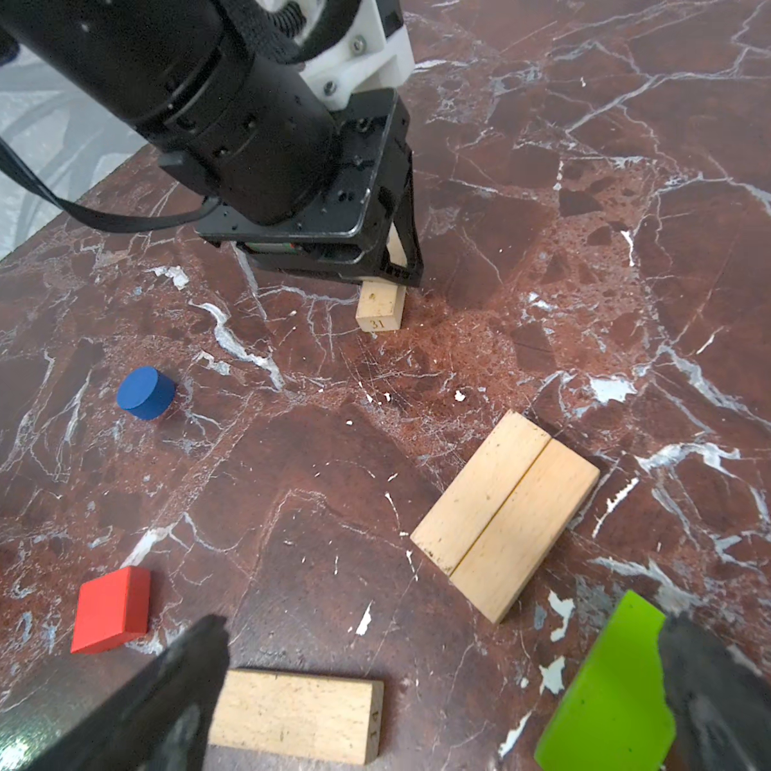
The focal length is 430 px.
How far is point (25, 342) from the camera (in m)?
0.362
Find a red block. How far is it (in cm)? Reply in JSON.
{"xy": [114, 598], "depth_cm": 21.7}
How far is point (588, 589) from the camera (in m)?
0.183
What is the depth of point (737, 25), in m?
0.329
